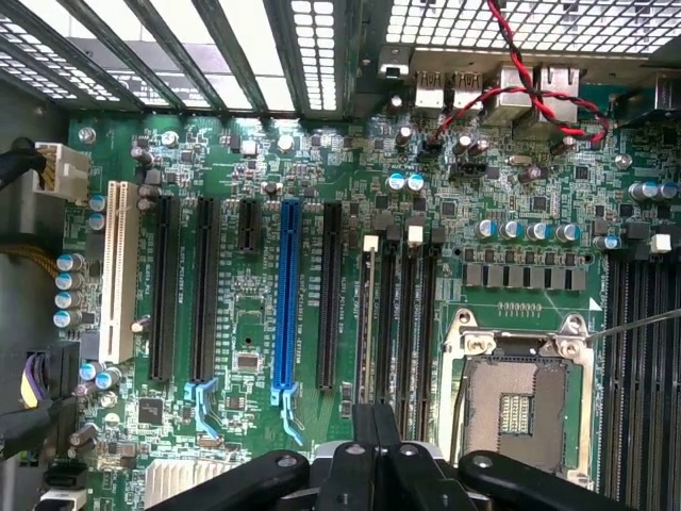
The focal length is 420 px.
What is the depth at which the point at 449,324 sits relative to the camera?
20.9 cm

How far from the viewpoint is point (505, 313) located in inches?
8.26

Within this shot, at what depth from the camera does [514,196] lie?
0.211m

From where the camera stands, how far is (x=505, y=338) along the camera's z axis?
20.9cm

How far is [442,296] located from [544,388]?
6.8 cm

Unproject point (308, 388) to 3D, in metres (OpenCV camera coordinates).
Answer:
(-0.016, 0.064, 0.210)

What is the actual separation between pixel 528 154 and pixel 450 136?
1.60 inches

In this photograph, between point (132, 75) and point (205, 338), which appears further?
point (205, 338)

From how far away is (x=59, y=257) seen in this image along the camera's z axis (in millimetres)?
208

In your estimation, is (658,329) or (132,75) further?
(658,329)

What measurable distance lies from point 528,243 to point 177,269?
0.177 m

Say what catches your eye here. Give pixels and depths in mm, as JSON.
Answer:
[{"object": "open socket", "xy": [518, 400], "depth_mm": 209}]

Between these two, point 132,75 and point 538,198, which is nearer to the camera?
point 132,75

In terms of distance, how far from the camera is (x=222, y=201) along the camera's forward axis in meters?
0.211

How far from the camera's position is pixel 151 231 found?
0.210 m

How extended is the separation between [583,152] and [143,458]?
0.271m

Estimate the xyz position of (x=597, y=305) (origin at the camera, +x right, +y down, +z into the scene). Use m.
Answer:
(0.130, 0.023, 0.210)

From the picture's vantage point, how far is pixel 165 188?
21.0 centimetres
